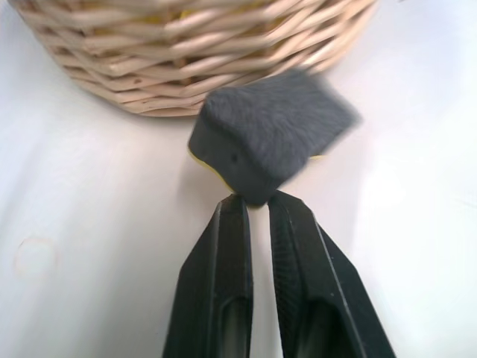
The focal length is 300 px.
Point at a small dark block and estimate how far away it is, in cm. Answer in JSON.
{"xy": [272, 134], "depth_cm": 8.4}
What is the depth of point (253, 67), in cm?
11.2
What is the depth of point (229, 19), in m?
0.09
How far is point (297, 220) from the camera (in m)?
0.08
